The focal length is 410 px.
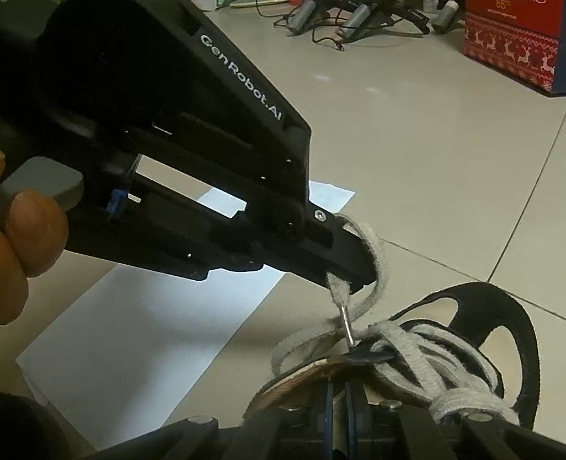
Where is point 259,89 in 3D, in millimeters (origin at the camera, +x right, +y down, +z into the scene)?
(-7, -40, 112)

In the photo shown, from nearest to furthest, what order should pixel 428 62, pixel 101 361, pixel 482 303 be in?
pixel 482 303 → pixel 101 361 → pixel 428 62

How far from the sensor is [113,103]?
0.108 metres

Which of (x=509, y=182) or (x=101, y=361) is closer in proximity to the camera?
(x=101, y=361)

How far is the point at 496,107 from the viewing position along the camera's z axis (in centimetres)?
48.9

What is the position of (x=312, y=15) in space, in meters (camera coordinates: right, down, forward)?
(0.053, -0.507, 0.867)

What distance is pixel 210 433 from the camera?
0.264ft

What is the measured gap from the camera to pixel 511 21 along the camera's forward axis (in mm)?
524

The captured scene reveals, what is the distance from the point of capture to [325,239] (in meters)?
0.151

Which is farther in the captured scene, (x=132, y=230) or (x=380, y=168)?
(x=380, y=168)

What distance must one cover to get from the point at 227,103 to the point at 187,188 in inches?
12.50

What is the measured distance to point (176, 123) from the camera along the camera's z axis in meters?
0.113

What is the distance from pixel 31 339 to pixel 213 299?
0.165m

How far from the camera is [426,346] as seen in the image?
143 millimetres

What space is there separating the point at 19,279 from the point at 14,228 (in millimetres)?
15

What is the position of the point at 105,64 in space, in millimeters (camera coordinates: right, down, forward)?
(-49, -46, 98)

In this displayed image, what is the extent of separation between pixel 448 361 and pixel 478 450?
7.6 centimetres

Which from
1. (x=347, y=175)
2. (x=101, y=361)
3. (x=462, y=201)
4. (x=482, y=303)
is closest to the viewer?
(x=482, y=303)

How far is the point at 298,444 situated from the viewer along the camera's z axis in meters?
0.082

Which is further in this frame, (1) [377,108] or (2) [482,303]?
(1) [377,108]

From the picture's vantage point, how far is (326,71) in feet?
2.088

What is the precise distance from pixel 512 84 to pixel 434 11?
552mm

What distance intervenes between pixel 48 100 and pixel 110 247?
0.072 meters
